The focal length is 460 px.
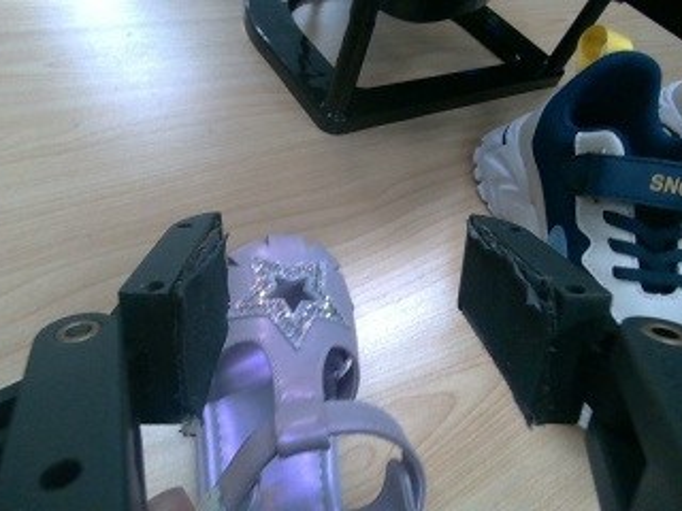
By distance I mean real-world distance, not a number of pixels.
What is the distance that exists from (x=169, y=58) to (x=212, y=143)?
9.3 centimetres

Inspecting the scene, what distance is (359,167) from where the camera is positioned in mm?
309

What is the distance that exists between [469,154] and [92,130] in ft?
0.841

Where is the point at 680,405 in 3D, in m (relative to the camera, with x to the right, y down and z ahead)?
(0.042, 0.018, 0.059)

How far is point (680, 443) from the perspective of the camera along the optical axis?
0.054 m

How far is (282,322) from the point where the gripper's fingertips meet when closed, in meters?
0.066

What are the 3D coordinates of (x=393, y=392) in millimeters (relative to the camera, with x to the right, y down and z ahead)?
(24, 65, 221)

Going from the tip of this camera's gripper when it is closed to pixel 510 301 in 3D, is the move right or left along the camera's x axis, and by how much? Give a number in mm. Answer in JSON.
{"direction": "right", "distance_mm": 29}

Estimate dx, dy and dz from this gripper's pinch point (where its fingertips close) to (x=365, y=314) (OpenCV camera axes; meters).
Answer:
(0.009, 0.029, 0.130)

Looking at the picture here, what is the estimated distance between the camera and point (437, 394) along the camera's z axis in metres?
0.227

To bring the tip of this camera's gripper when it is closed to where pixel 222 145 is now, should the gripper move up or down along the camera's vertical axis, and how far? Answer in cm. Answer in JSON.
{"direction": "up", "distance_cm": 7.1}

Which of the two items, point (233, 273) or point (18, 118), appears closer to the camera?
point (233, 273)

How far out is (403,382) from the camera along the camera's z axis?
22.6 centimetres

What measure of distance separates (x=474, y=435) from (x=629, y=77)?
8.38 inches

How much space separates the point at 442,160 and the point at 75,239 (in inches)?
9.46

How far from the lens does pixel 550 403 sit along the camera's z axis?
0.082 metres

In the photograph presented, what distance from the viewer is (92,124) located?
0.272 meters

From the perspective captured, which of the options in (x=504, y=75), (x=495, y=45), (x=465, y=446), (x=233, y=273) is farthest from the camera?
(x=495, y=45)

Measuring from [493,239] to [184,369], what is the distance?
6.7 cm

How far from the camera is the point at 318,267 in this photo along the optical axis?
0.199 meters

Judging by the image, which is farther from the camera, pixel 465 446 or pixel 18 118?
pixel 18 118

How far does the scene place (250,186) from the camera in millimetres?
274

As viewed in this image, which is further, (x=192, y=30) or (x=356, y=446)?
(x=192, y=30)

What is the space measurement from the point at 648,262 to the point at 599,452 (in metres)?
0.186

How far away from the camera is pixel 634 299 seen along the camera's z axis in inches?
8.67

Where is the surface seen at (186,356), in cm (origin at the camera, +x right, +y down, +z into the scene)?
(-2.7, 1.7, 7.8)

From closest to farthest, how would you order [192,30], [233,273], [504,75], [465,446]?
[233,273] < [465,446] < [192,30] < [504,75]
